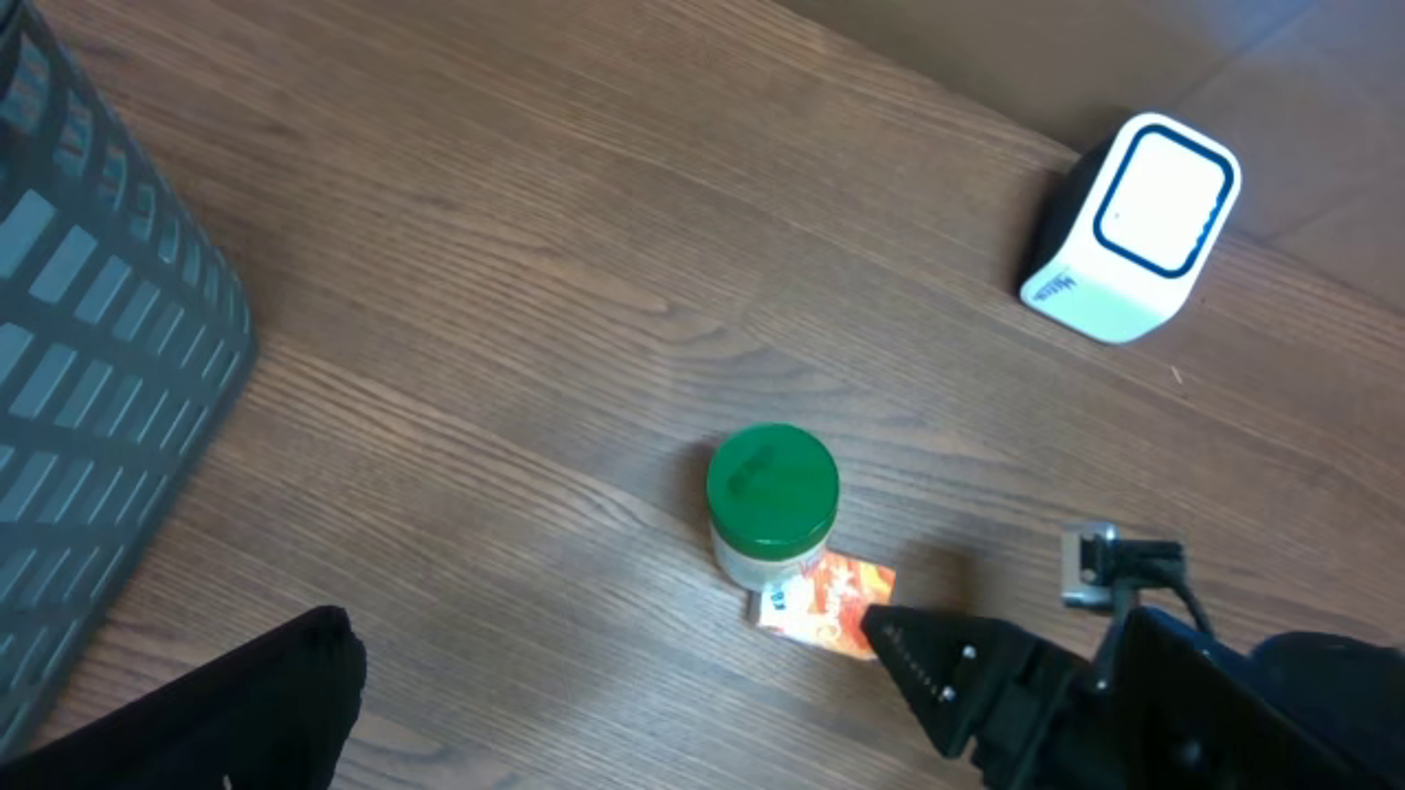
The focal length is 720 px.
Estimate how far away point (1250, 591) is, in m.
0.48
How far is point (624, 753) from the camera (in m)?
0.39
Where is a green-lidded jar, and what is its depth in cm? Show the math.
Location: (773, 472)
Edge pixels: (772, 424), (772, 580)
Size in the image = 580 − 424 = 156 px
Real size ≈ 8.1 cm
Depth = focal length × real size ÷ size in the image = 720 × 8.1 ÷ 156 = 37.4 cm
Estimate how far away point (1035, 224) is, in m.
0.52
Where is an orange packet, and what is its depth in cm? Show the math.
Location: (813, 606)
Edge pixels: (809, 644), (834, 553)
Size in the image = √((834 − 809)² + (644 − 553)²) = 94 px
Real size ≈ 5.3 cm
Depth = focal length × real size ÷ size in the image = 720 × 5.3 ÷ 94 = 40.6 cm
